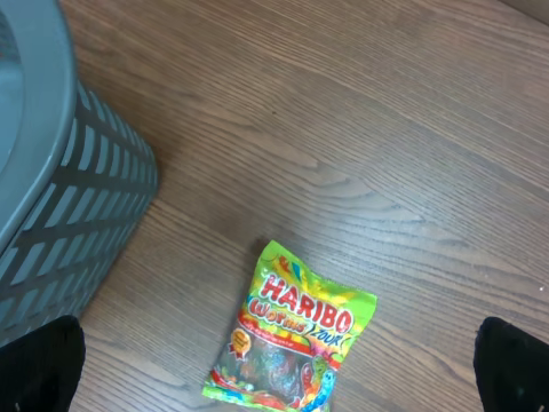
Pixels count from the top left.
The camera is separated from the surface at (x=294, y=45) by 41.5 centimeters.
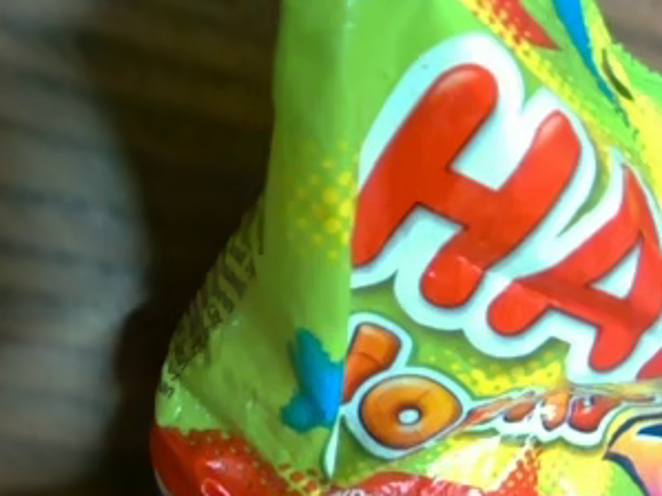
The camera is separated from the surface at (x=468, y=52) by 7.9 centimeters.
